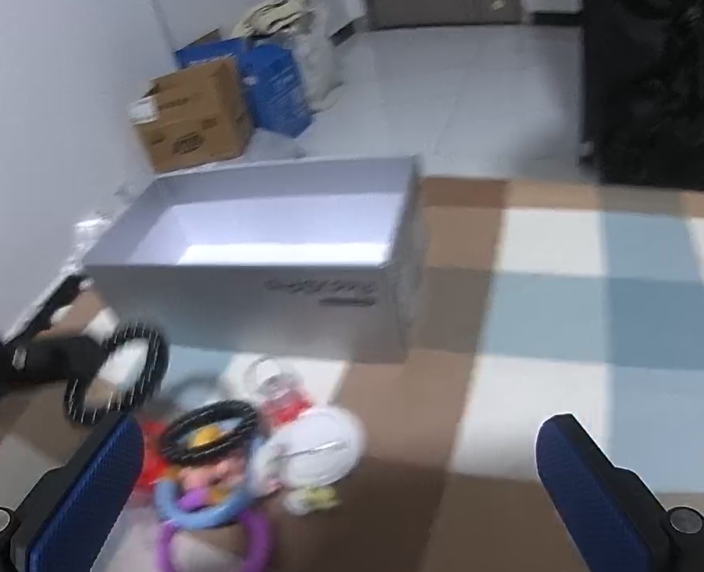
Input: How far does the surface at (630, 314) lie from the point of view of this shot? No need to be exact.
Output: Approx. 22 cm.
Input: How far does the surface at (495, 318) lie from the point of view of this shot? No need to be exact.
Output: Approx. 24 cm.
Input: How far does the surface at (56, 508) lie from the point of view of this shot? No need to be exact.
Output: Approx. 7 cm.
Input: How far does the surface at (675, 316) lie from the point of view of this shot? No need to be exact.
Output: Approx. 21 cm.
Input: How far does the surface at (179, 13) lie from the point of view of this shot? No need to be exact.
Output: Approx. 124 cm.
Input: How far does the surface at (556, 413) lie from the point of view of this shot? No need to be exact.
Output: Approx. 19 cm.
